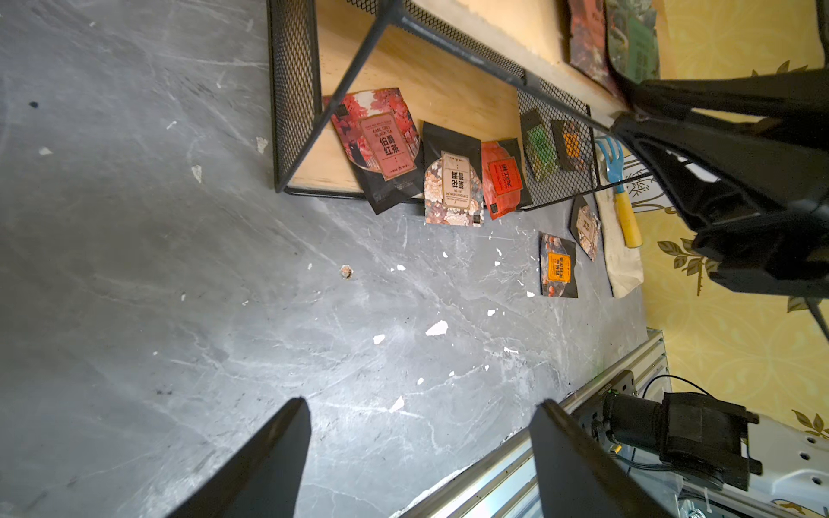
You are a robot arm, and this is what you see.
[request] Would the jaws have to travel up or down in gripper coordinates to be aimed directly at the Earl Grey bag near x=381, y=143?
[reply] Up
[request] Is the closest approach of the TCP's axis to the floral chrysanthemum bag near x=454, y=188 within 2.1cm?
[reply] No
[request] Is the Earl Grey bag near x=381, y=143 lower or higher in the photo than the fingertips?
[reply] Higher
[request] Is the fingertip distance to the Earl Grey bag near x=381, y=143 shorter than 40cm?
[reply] Yes
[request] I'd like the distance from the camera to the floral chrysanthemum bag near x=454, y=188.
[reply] 28.2cm
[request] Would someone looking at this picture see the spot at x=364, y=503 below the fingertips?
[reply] Yes
